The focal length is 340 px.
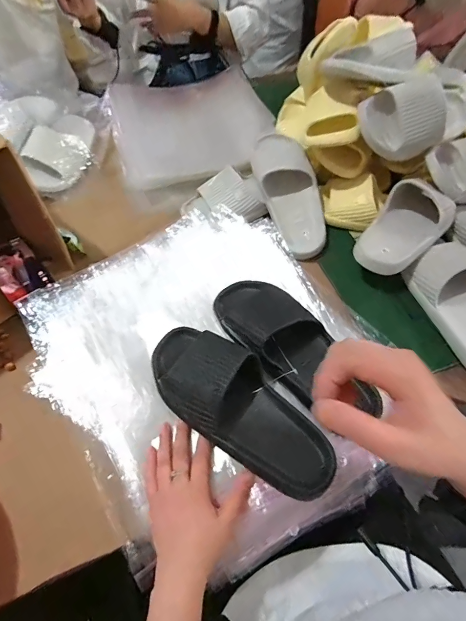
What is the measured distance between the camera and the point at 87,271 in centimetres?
53.6

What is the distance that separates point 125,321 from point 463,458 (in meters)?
0.429

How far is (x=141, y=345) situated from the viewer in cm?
49.6

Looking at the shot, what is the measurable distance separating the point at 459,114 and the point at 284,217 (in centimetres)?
41.1

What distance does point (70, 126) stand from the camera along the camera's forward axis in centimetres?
82.1

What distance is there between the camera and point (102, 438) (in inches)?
17.94

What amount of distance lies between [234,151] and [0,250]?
1.571 feet

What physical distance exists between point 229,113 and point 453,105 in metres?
0.457

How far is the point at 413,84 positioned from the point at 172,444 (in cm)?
64.0

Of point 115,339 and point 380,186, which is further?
point 380,186

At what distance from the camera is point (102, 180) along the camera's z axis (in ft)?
2.551

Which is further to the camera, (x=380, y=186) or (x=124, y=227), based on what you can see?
(x=124, y=227)

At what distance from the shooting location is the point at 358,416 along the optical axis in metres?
0.229

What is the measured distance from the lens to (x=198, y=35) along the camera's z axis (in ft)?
3.329

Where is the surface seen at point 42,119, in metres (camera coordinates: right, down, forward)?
(-0.421, -0.422, 0.752)

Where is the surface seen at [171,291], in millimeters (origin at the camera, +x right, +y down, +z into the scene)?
(-99, -31, 549)

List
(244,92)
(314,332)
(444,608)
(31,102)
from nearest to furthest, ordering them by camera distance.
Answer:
(444,608) < (314,332) < (31,102) < (244,92)

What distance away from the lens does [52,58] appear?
6.799ft

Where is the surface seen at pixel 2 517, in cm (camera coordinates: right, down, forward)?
(-27.8, 25.0, 41.6)

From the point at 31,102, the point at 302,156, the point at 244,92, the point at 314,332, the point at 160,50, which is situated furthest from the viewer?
the point at 160,50

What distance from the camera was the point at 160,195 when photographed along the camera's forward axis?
2.360 feet

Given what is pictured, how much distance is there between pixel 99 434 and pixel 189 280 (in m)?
0.260

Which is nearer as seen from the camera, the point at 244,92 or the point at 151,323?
the point at 151,323
